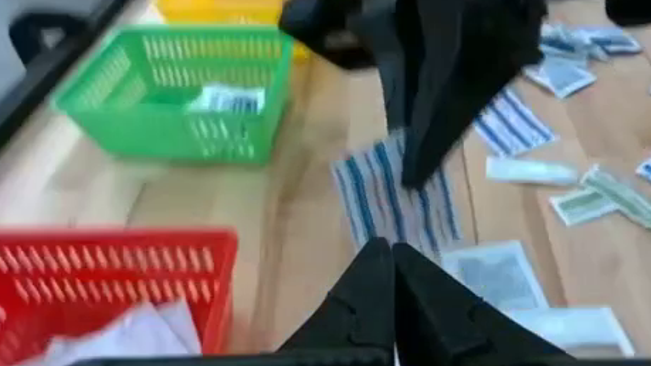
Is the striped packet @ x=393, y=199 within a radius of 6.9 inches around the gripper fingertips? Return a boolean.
true
